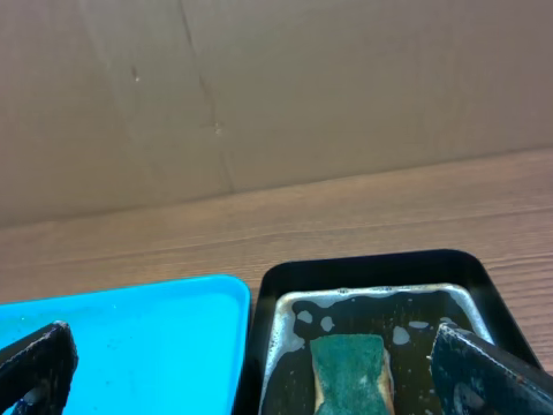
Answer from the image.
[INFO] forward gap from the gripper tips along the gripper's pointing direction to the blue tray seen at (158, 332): 22 centimeters.
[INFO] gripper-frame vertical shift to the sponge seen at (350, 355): 14 centimeters down.
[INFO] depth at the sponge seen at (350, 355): 27 centimeters.
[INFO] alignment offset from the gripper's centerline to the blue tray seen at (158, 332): 10 centimeters left; 20 centimeters down.
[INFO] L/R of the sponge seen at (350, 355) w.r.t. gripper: Right.
